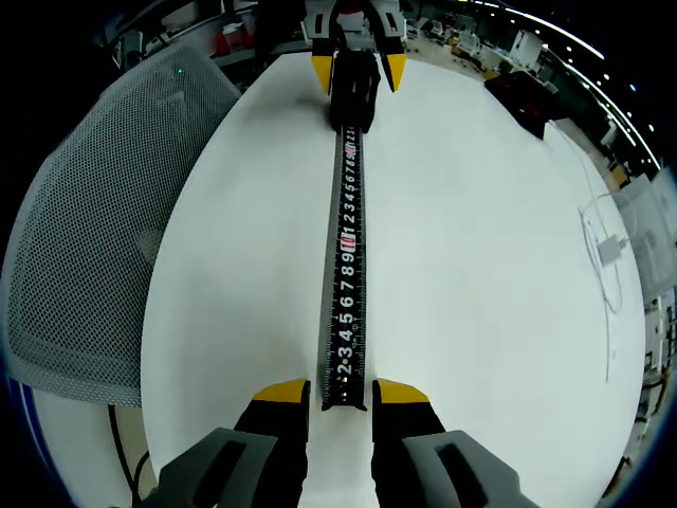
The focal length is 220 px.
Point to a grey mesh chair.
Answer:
(96, 233)

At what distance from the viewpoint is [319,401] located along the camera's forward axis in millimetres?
124

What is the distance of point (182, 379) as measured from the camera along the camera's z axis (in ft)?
0.402

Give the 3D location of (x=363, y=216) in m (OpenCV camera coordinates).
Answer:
(0.016, -0.039, 0.164)

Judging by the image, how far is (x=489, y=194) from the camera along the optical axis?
0.585 feet

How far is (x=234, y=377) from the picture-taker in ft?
0.416

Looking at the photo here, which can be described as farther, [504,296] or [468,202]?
[468,202]

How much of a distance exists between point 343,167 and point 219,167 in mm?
124

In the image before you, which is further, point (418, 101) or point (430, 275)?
point (418, 101)

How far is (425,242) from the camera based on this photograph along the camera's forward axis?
0.159 m

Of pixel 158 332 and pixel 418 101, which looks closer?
pixel 158 332

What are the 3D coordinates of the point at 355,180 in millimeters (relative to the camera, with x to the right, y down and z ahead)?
(12, -72, 174)

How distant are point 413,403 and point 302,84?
0.367 meters

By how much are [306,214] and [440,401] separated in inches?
6.61

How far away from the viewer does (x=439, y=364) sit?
0.132m

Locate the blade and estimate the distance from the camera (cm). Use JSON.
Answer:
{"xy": [346, 243], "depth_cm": 15.5}

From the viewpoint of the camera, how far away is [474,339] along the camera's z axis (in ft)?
0.450

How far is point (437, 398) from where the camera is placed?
12.5cm

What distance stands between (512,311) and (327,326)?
0.149 meters
